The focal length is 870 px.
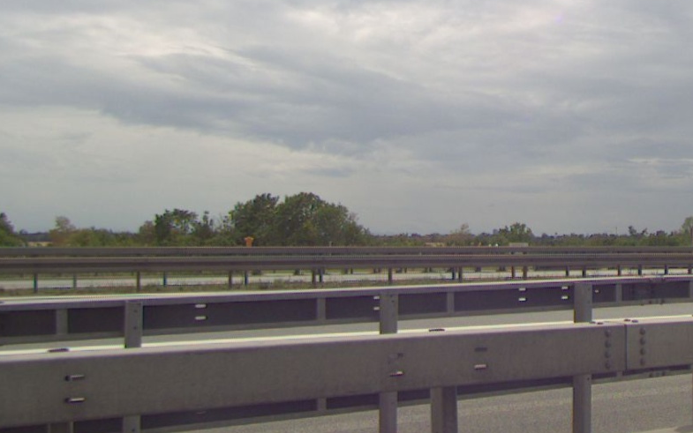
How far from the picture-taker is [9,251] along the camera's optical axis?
62.2ft

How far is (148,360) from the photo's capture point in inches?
378

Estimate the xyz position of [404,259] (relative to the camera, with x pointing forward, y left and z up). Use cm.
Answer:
(2202, -154, -105)

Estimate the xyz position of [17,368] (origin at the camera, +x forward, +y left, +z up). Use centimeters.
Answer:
(910, 313, -142)

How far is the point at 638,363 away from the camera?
3419mm

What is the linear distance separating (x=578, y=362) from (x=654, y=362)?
1.40 feet

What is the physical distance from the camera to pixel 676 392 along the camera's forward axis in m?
7.53

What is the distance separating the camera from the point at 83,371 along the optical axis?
890 centimetres

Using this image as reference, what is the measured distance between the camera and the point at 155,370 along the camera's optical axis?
894cm

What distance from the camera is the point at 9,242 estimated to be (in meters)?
19.2

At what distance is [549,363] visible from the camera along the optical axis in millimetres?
3175

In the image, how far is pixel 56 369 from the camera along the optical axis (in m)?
9.00

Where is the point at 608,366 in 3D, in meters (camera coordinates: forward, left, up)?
(3.31, -1.04, -0.57)
